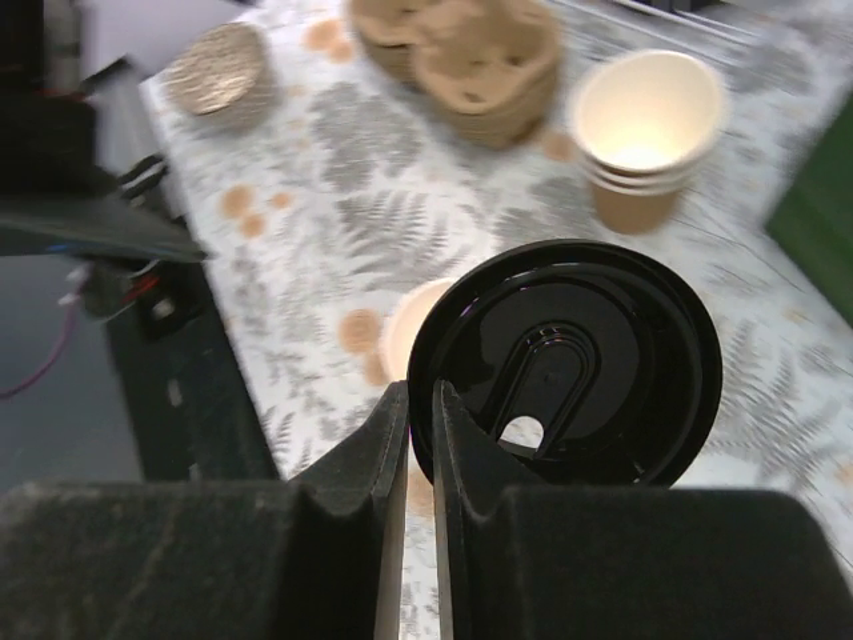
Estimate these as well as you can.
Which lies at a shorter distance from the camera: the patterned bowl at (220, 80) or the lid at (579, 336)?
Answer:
the lid
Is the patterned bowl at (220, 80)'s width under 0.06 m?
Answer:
no
